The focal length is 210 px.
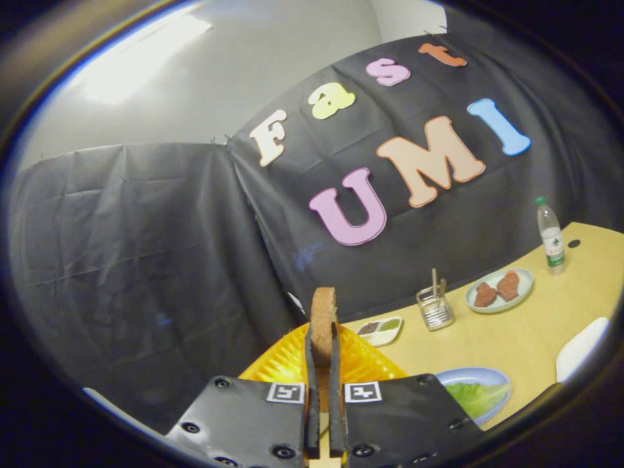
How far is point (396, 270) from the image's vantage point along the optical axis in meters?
0.84

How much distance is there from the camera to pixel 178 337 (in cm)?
58.3

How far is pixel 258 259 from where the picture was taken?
3.433ft

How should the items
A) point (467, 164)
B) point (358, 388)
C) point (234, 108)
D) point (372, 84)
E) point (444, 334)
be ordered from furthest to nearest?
point (234, 108)
point (372, 84)
point (467, 164)
point (444, 334)
point (358, 388)

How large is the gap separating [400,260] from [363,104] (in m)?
0.86

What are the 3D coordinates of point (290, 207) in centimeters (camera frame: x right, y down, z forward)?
(-11.6, -16.0, 111.8)

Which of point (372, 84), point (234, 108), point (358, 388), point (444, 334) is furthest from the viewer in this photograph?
point (234, 108)

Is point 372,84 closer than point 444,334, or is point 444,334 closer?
point 444,334

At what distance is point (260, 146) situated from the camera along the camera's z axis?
120.2 cm

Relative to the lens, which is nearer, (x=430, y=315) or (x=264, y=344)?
(x=430, y=315)

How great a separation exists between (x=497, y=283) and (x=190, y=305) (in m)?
1.07

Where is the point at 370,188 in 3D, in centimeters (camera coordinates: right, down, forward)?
(25.0, -22.8, 87.3)

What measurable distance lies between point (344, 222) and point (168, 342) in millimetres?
945

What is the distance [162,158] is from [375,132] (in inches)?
44.11

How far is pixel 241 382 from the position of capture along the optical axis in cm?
6.0

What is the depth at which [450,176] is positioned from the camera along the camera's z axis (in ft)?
2.23

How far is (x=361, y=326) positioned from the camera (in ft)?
2.19

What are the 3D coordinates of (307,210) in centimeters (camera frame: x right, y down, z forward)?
(-2.2, -13.3, 106.3)

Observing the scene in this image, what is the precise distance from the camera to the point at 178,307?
653 millimetres

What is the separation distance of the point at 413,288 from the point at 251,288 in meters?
0.72

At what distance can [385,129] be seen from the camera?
0.79 metres

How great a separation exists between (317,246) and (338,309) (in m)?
0.37
